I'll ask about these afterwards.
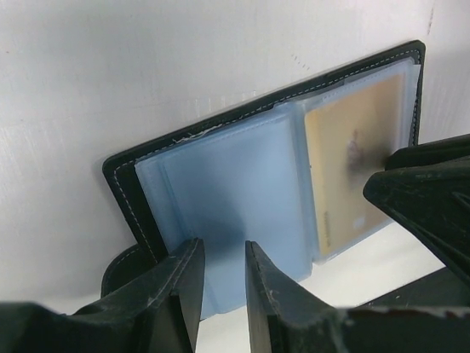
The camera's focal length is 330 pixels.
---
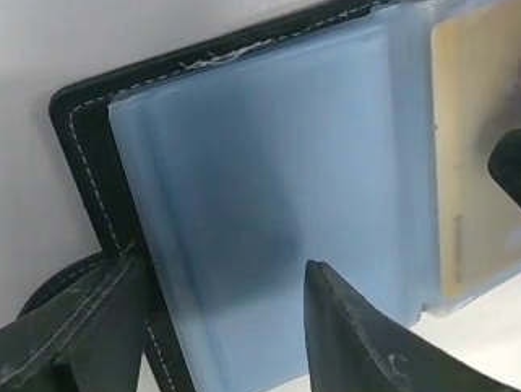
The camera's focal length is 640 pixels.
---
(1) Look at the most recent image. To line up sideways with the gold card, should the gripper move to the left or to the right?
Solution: Right
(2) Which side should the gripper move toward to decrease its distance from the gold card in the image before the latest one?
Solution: Right
